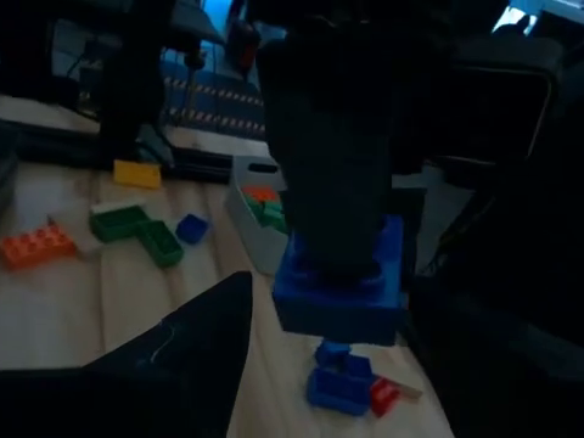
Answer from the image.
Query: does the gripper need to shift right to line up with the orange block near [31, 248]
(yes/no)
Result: no
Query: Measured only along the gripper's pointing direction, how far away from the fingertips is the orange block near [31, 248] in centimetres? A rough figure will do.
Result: approx. 28 cm
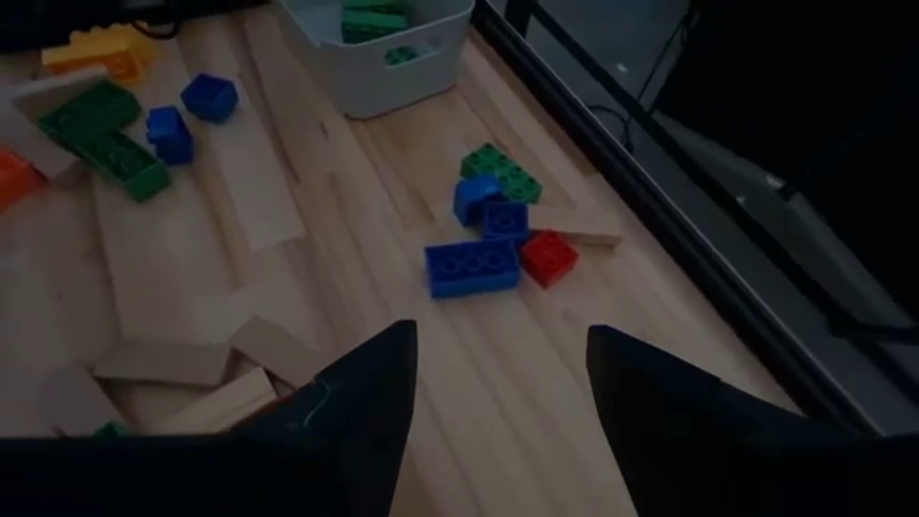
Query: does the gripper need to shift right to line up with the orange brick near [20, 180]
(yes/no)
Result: no
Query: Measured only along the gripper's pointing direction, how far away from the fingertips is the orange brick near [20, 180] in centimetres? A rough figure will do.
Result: approx. 25 cm
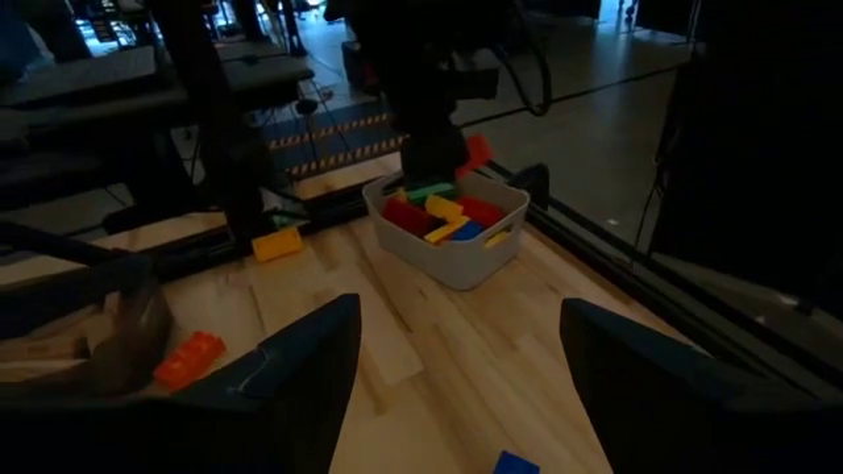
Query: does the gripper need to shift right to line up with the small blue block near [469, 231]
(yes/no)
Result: yes
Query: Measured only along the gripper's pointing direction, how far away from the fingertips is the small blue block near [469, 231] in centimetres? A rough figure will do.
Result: approx. 40 cm
